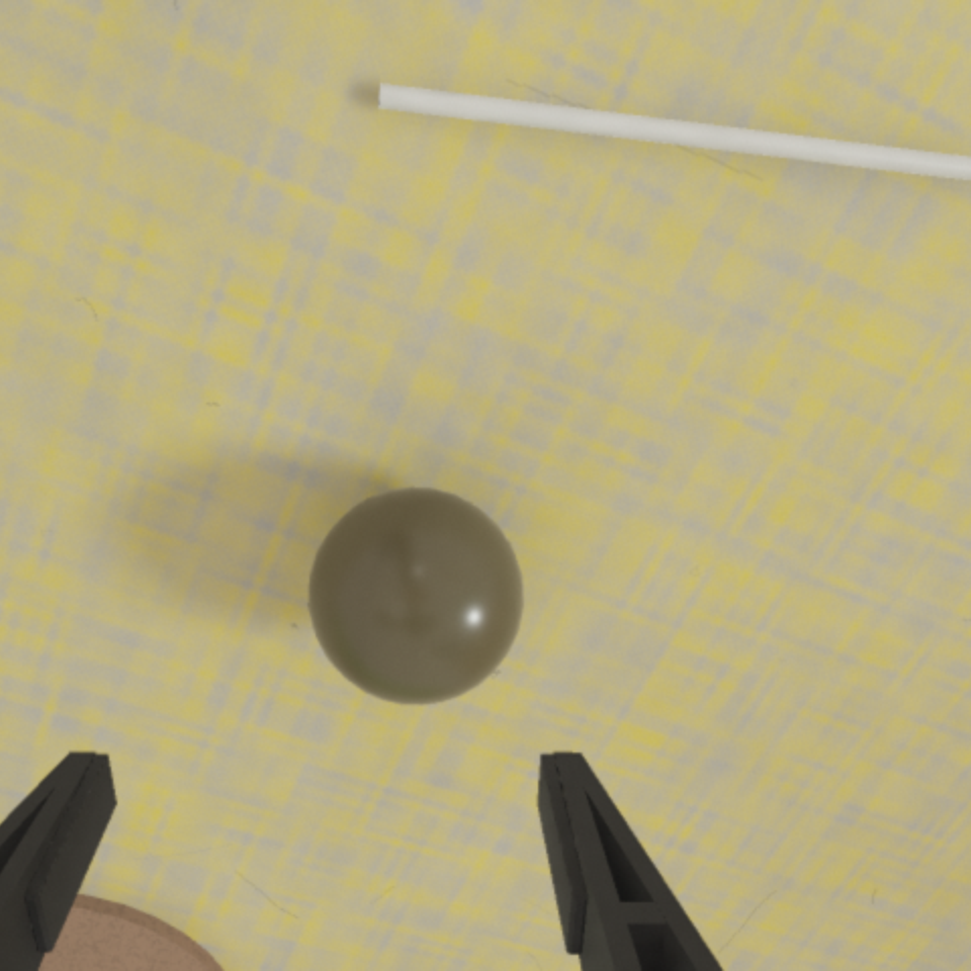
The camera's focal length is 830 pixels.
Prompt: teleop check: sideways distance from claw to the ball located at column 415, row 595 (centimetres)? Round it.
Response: Approximately 1 centimetre right.

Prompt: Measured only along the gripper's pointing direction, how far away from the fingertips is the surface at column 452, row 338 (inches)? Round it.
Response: Approximately 3 inches.

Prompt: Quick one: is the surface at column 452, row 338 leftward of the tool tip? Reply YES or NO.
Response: NO

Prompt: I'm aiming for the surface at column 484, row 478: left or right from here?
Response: That's right.

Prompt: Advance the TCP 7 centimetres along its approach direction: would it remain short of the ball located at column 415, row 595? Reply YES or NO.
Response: NO

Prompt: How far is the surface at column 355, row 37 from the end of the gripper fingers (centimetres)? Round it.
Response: The gap is 12 centimetres.

